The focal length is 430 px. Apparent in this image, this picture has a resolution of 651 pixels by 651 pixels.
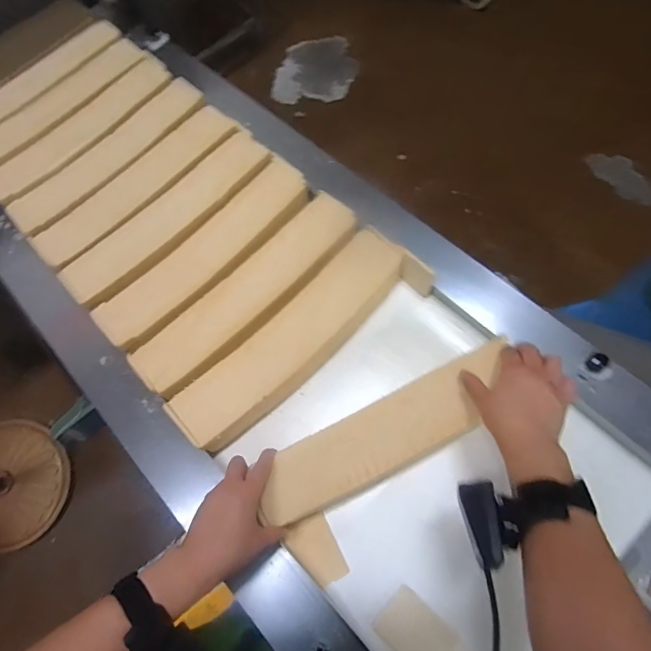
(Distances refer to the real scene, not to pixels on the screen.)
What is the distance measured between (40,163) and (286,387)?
590 mm

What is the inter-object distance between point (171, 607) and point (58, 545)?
138.7cm

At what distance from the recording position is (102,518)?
1.431m

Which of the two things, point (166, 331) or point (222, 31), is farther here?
point (222, 31)

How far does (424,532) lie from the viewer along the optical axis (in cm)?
52.2

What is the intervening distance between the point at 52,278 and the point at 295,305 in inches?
15.26

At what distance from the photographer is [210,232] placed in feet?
2.049

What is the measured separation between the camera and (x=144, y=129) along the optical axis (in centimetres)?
71.6

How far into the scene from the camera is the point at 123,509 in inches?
56.85

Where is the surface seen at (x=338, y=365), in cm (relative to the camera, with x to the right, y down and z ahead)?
(1.5, 5.8, 61.4)

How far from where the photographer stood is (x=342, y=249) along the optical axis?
24.24 inches

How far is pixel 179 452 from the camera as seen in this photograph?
1.839 ft

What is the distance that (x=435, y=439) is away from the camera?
0.502 metres

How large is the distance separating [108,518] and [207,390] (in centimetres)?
123.6

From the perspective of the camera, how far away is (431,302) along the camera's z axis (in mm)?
635

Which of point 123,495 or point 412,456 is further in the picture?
point 123,495

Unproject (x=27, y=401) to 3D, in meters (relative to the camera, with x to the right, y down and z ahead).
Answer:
(-1.154, 0.296, 1.571)

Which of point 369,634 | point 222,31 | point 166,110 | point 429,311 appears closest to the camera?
point 369,634

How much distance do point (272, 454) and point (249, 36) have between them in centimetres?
223.7

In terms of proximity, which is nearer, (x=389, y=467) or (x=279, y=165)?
(x=389, y=467)

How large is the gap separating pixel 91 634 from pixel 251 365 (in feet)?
1.018

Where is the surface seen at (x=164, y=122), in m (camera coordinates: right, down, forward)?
(-0.276, -0.344, 0.729)

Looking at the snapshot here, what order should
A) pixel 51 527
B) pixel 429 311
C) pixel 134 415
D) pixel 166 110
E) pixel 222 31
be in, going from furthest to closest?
1. pixel 222 31
2. pixel 51 527
3. pixel 166 110
4. pixel 429 311
5. pixel 134 415
